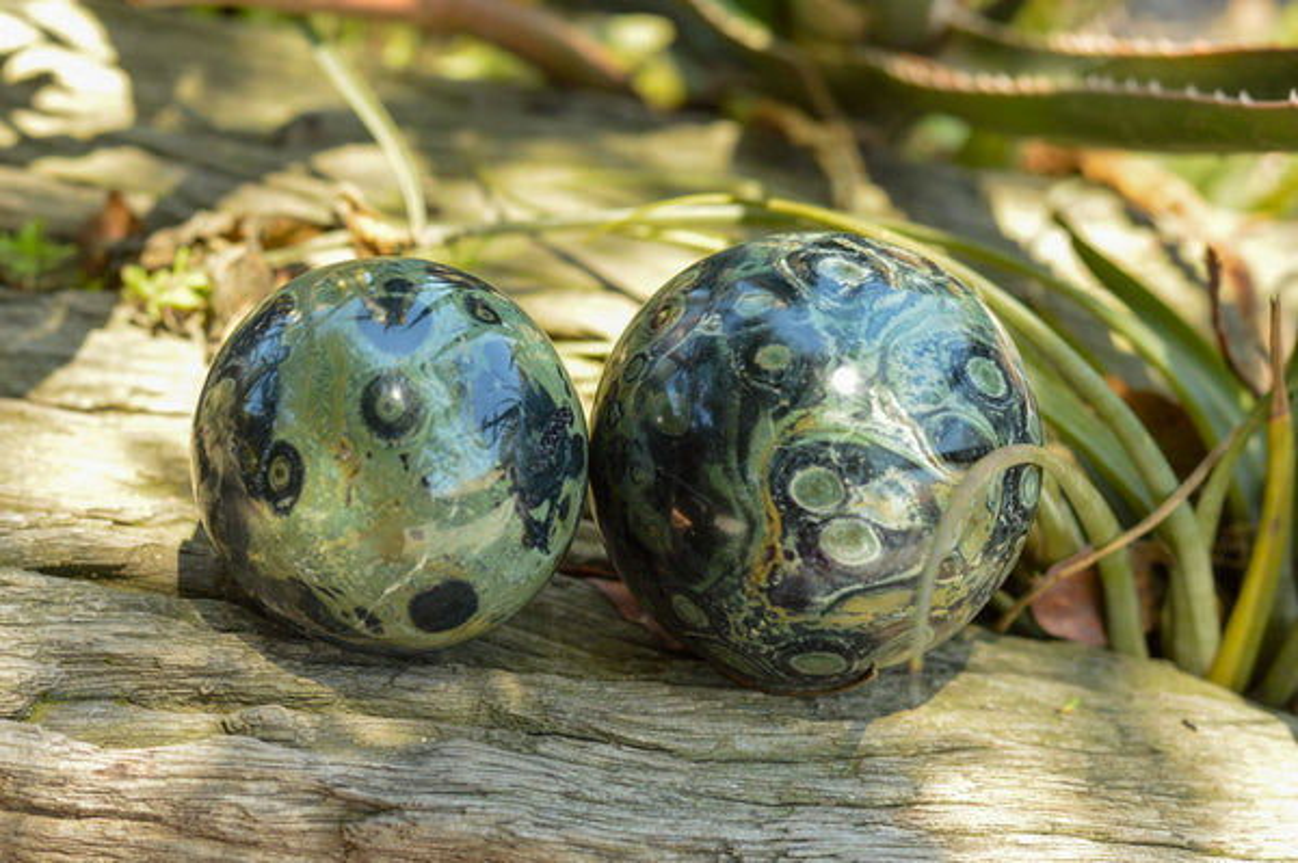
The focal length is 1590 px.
What's the distance from my viewpoint to the large jasper sphere at pixel (808,455) in inches? A rough figure will do. Number only. 9
Find out if the point at (485,656) is farther than 20 inches from the camera
True or false? false
Checking: how far is the point at (905,427) from my camera right now in inches? A rough figure will do. Number only. 9
the depth at the point at (799,704) in inches? A rough figure will do. Number only. 10
